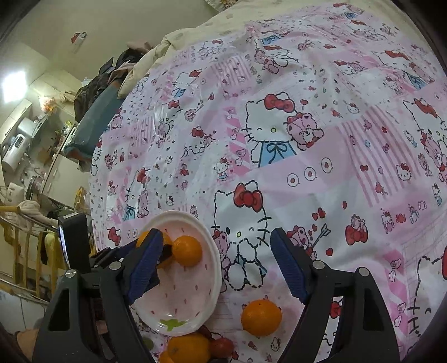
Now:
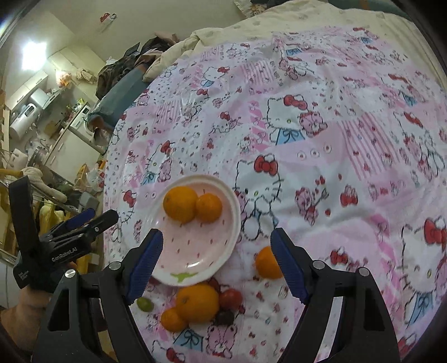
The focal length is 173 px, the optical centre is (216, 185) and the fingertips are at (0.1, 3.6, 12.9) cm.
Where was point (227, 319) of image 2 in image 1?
out of view
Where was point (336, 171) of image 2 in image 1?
[339, 198]
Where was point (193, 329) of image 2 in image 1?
out of view
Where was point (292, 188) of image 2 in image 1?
[283, 228]
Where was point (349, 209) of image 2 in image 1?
[357, 247]
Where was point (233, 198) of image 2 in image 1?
[211, 243]
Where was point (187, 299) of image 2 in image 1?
[177, 350]
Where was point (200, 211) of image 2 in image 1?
[180, 255]
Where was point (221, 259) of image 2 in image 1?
[208, 309]
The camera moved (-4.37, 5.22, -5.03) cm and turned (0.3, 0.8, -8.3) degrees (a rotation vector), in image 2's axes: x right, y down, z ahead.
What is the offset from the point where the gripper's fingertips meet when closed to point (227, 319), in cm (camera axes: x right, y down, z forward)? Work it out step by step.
In image 1: out of view, so can't triangulate
Depth ~ 17.5 cm
Right of the camera ~ 1.4 cm
Down from the camera ~ 17.4 cm
Offset = (right, down, depth) - fingertips = (1.4, 17.4, 17.5) - (0.1, 3.6, 12.9) = (1.3, 13.8, 4.6) cm
Is that point where the fingertips would close? no
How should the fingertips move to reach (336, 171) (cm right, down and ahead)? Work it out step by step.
In image 1: (339, 198)
Lens distortion: too large to triangulate
Depth ~ 19.9 cm
Right of the camera ~ 16.7 cm
Down from the camera ~ -2.0 cm
Offset = (right, down, depth) - fingertips = (16.7, -2.0, 19.9) - (0.1, 3.6, 12.9) = (16.6, -5.6, 7.0) cm
Is that point where the fingertips would close? no
